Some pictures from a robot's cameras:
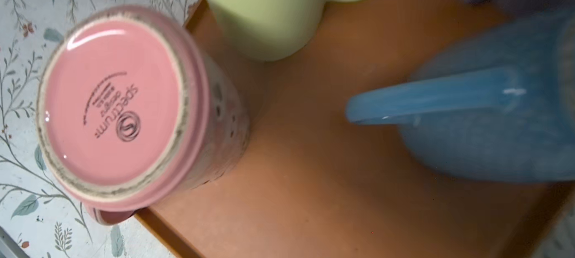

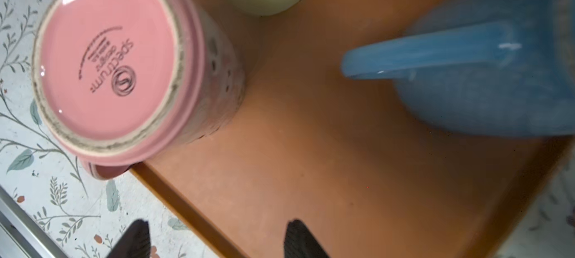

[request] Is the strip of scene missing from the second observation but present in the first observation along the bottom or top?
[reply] Top
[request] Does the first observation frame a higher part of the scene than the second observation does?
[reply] Yes
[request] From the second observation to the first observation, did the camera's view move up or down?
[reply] Up
